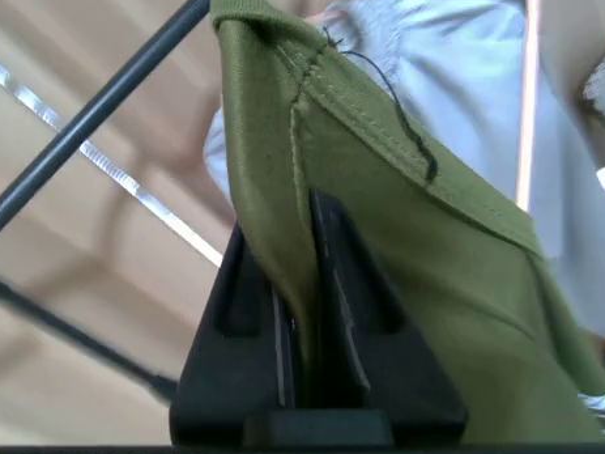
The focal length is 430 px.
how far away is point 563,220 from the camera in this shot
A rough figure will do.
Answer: Around 643 mm.
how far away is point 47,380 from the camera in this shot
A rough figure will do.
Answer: Around 678 mm.
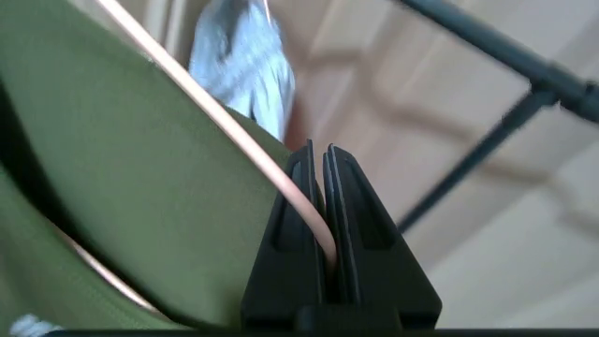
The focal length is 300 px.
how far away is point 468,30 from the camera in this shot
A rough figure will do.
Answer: Around 286 mm.
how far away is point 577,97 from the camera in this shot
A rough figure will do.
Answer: Around 274 mm.
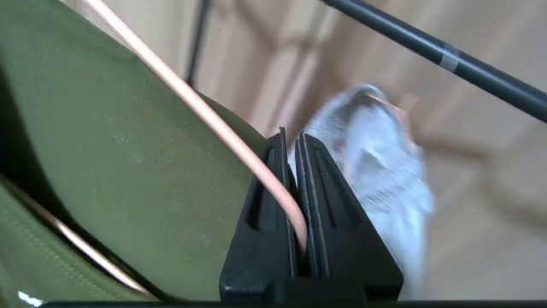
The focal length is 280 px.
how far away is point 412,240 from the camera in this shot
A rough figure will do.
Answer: Around 281 mm.
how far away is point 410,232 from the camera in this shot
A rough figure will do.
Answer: Around 284 mm.
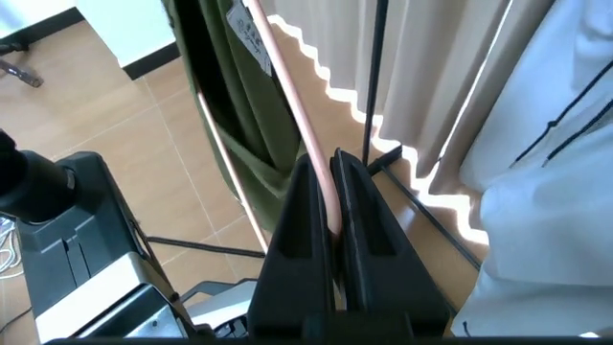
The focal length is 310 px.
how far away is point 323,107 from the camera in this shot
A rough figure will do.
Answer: Around 1381 mm.
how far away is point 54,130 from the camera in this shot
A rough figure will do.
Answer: Around 1655 mm.
